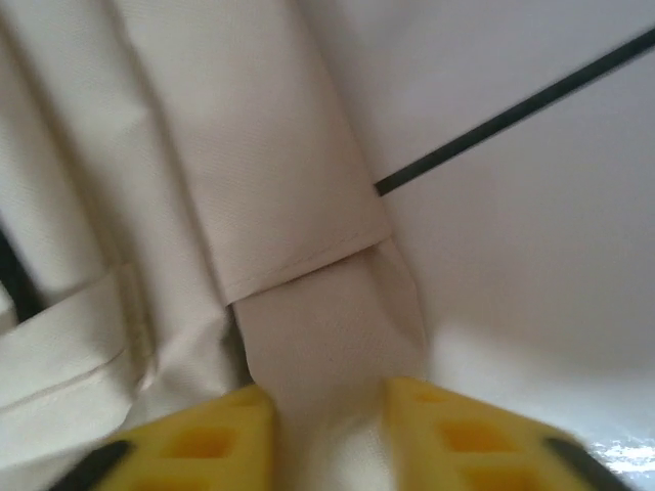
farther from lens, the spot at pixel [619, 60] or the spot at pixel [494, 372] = The spot at pixel [494, 372].
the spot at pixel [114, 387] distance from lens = 10 centimetres.
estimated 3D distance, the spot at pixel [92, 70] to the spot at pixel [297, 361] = 9 centimetres.
